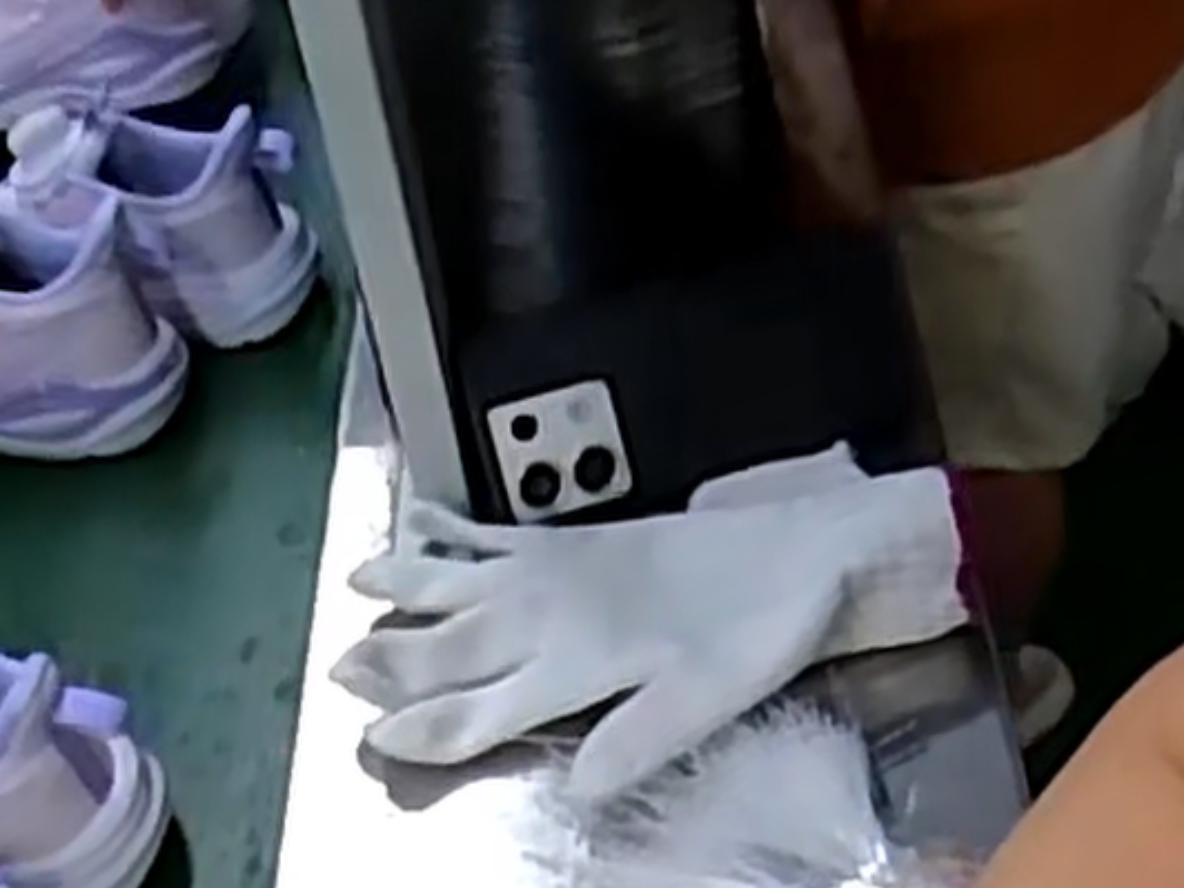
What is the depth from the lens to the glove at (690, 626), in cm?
58.6
